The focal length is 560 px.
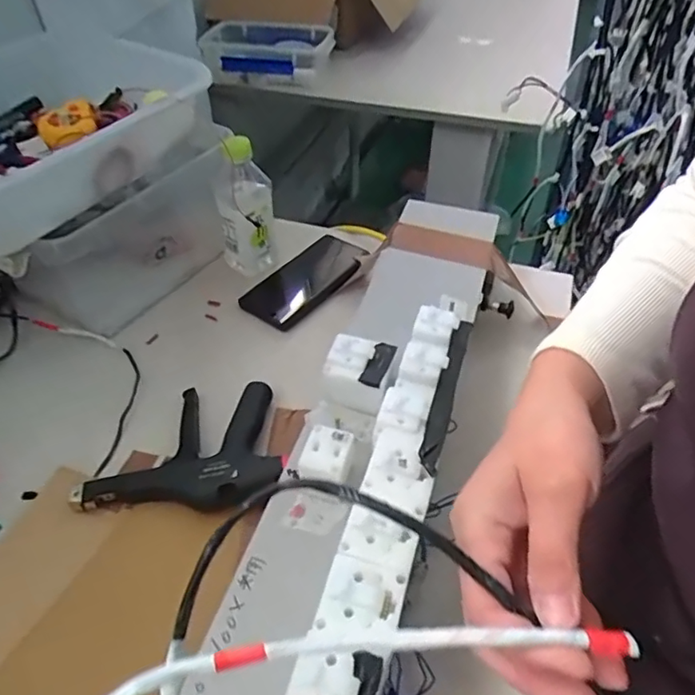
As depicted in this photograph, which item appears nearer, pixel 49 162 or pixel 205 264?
pixel 49 162

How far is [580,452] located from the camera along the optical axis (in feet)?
0.829

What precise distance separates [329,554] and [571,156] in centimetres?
91.0

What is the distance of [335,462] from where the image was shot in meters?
0.387

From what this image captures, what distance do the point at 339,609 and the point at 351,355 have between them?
18.8 centimetres

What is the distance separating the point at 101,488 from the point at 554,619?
383 mm

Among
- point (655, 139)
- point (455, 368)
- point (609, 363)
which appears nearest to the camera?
point (609, 363)

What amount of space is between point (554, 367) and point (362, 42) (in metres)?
1.310

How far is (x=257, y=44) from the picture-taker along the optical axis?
119.4 centimetres

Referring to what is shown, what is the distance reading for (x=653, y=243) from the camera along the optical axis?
36.4cm

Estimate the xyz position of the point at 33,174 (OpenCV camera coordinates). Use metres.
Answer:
(-0.256, -0.141, 0.459)

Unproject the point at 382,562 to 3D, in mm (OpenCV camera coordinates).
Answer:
(21, 128, 336)

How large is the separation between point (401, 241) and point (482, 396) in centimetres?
19.2

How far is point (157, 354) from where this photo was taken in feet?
2.026

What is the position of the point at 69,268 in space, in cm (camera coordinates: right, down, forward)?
(-27.2, -7.7, 55.3)

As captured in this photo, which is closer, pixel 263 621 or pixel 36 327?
pixel 263 621

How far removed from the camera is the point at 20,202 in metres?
0.476

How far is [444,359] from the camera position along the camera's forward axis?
43.2 centimetres

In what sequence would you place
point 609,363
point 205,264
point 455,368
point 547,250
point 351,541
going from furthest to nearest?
point 547,250 > point 205,264 > point 455,368 > point 351,541 > point 609,363

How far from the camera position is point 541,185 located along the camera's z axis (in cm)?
113.5

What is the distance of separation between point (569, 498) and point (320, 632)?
15.8 cm

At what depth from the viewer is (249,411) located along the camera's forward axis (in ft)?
1.754

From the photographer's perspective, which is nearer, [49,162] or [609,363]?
[609,363]
